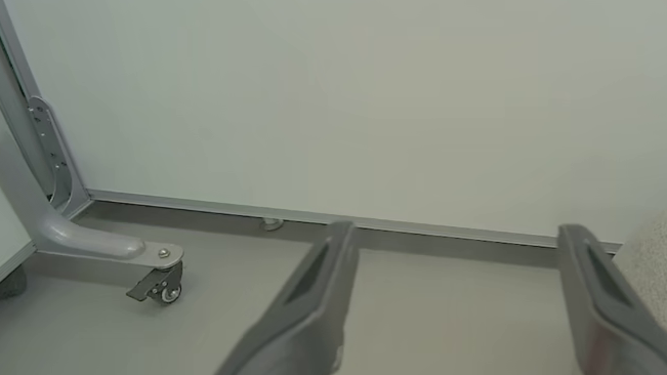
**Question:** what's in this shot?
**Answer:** The open gripper is facing the lower part of a white panel in a grey frame, with a wheeled metal foot on the floor to the left.

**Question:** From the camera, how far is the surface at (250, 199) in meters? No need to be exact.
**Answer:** ~0.84 m.

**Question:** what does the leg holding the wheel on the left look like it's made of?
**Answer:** It looks like grey painted metal.

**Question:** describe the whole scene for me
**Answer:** A large, blank white board with a thin grey frame fills most of the view, above a plain grey floor. On the left, a curved grey leg ends in a small wheel with a dark brake lever. Two grey gripper fingers reach in from the bottom, and a pale, textured rounded surface shows at the right edge.

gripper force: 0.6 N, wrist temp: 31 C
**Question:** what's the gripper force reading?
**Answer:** The gripper force reads 0.6 N.

